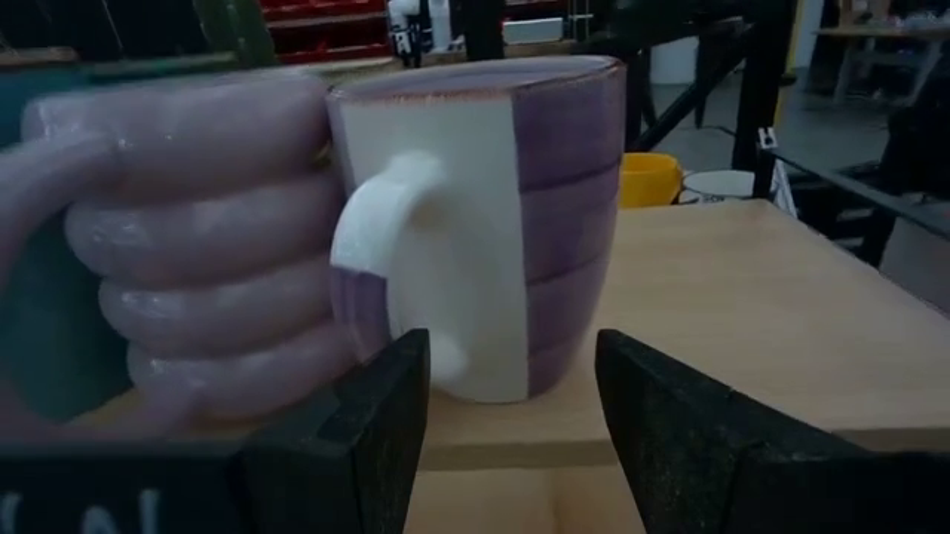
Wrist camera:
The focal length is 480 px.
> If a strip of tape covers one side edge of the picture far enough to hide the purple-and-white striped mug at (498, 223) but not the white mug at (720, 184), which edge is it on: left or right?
left
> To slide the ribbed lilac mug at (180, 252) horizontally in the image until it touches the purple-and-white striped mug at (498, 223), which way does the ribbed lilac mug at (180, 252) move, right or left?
right
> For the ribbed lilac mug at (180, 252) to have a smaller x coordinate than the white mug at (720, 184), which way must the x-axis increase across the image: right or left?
right
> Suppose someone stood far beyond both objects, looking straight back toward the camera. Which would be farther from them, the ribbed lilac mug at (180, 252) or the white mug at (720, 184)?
the ribbed lilac mug
